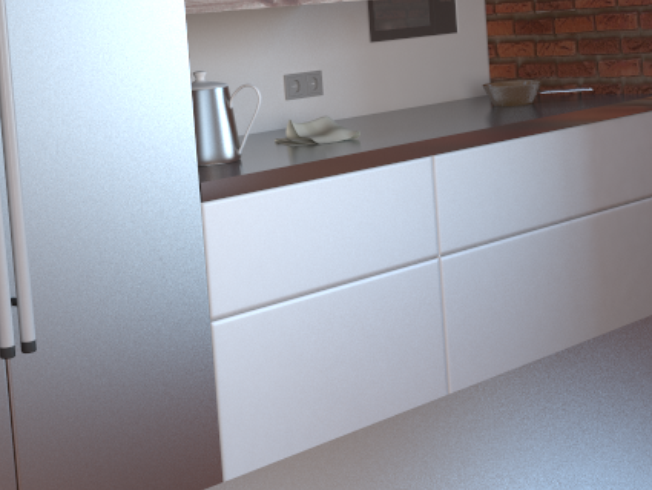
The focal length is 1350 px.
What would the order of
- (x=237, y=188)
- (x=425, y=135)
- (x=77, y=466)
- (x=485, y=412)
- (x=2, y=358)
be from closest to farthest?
(x=485, y=412), (x=2, y=358), (x=77, y=466), (x=237, y=188), (x=425, y=135)

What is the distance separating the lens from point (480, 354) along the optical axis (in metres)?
3.84

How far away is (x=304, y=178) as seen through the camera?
330 cm

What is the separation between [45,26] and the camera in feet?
8.97

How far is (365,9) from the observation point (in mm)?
4438

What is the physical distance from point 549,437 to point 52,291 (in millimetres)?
1856

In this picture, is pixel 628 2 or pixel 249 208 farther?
pixel 628 2

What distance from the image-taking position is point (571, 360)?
4.32ft

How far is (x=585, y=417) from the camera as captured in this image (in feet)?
3.78

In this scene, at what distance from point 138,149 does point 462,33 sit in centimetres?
214

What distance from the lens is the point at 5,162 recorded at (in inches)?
104

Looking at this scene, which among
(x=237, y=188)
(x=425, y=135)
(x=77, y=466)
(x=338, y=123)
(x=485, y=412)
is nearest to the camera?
(x=485, y=412)

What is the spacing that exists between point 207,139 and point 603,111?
4.66 ft

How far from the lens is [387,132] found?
12.7ft

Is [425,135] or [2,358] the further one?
[425,135]

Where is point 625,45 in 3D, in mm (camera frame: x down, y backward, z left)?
(-668, -4502, -999)

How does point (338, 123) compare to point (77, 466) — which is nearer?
point (77, 466)

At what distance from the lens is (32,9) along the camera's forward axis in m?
2.71

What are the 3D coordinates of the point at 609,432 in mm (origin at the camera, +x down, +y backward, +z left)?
(147, -1110, -226)

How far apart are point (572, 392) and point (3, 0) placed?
1.73m

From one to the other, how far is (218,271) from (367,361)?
0.57 metres

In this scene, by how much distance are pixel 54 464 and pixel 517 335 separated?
1584mm

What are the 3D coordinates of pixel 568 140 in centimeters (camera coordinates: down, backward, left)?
(-32, -407, -73)
